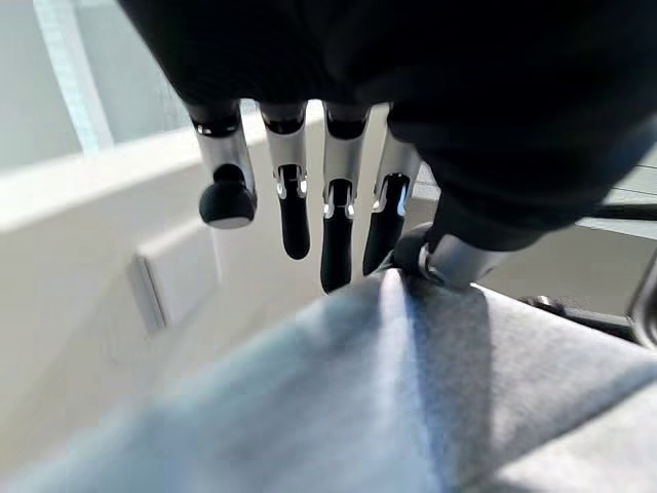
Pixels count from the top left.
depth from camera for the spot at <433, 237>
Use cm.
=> Approx. 9.6 cm
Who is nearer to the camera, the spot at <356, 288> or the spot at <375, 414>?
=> The spot at <375, 414>
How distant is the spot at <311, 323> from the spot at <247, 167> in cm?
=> Approx. 6.4 cm
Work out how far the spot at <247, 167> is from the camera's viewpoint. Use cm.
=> Approx. 12.1 cm
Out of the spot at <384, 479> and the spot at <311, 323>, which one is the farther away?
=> The spot at <311, 323>
